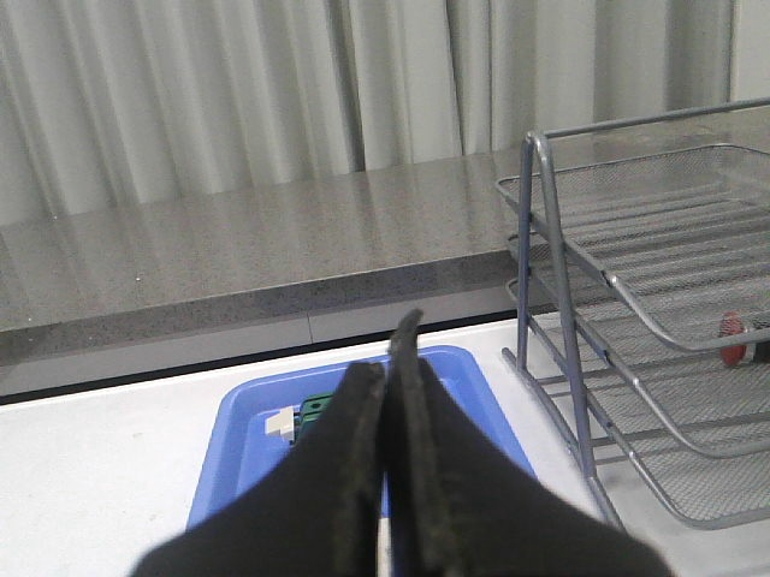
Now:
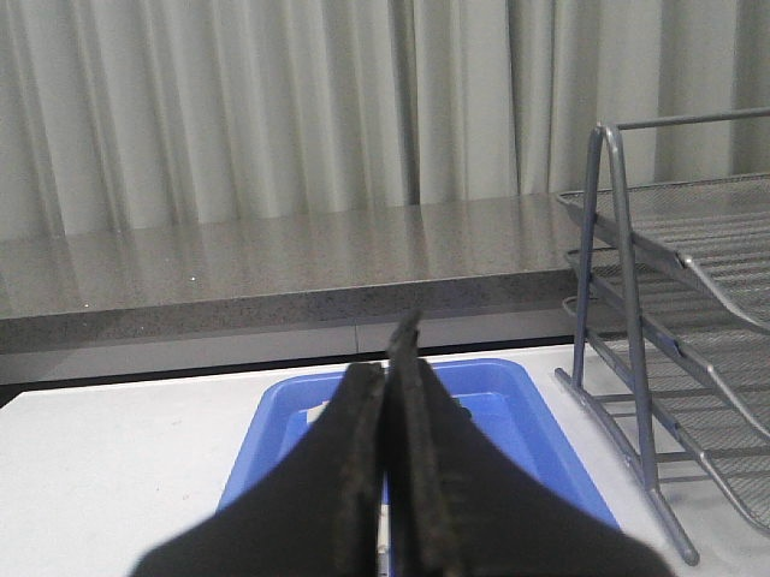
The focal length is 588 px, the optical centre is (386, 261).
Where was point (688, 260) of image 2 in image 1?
[614, 279]
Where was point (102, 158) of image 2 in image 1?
[28, 142]
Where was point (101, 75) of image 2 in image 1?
[16, 54]
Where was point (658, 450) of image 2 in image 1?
[593, 436]
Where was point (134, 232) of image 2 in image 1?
[71, 219]
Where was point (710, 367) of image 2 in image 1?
[635, 380]
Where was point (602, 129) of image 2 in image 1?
[532, 138]
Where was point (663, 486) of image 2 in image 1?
[599, 469]
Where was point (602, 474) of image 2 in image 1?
[545, 459]
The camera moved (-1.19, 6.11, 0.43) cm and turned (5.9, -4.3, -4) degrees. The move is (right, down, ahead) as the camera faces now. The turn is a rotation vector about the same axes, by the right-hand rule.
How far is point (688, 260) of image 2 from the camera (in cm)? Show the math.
In image 1: (614, 279)
Lens distortion: small
Without the rotation = (614, 279) rotated by (-5.9, 4.3, 4) degrees = (665, 360)
Shift in y = 360 - 260 = 100 px
Pixels from centre = 360 - 261 = 99 px
Depth = (focal length * move down - pixels from centre * move ahead) / shift = (588 * 6.11 - 99 * 0.43) / 100 = (3592.68 - 42.57) / 100 = 3550.11 / 100 = 35.5 cm
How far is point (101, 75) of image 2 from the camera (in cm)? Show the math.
In image 1: (16, 54)
Lens distortion: small
Without the rotation = (16, 54) rotated by (-5.9, 4.3, 4) degrees = (97, 105)
Shift in y = 105 - 75 = 30 px
Pixels from centre = 105 - 261 = -156 px
Depth = (focal length * move down - pixels from centre * move ahead) / shift = (588 * 6.11 - (-156) * 0.43) / 30 = (3592.68 - (-67.08)) / 30 = 3659.76 / 30 = 122.0 cm
